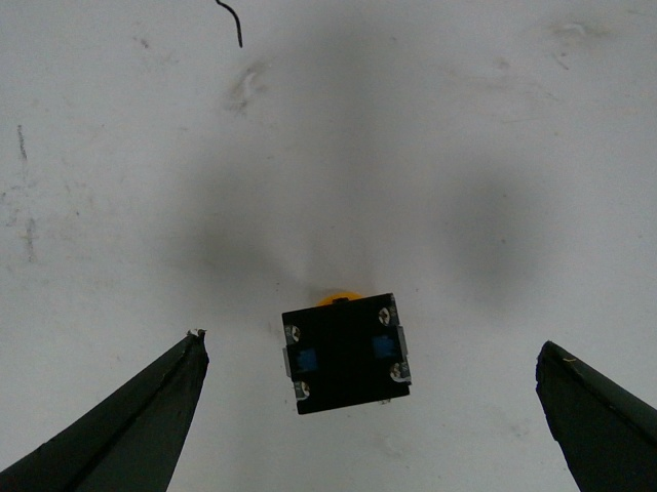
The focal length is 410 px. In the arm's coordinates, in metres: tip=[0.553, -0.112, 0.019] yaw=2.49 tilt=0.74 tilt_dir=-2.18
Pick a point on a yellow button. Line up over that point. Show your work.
Yellow button: at (346, 352)
Where the gripper would land: (360, 338)
Error right in the picture ~ -0.004 m
Error up in the picture ~ -0.004 m
Picture right, in the arm's axes = (cos(yaw), sin(yaw)) = (cos(2.49), sin(2.49)) = (-0.795, 0.606)
Picture up, in the arm's axes = (-sin(yaw), cos(yaw)) = (-0.606, -0.795)
Move = error right * picture right + error up * picture up = -0.004 * (-0.795, 0.606) + (-0.004) * (-0.606, -0.795) = (0.006, 0.001) m
New position = tip + move = (0.553, -0.112) + (0.006, 0.001) = (0.559, -0.111) m
Distance to move = sqrt(0.006**2 + 0.001**2) = 0.006 m
Lined up to begin with (within 0.02 m)? 0.006 < 0.02, so yes
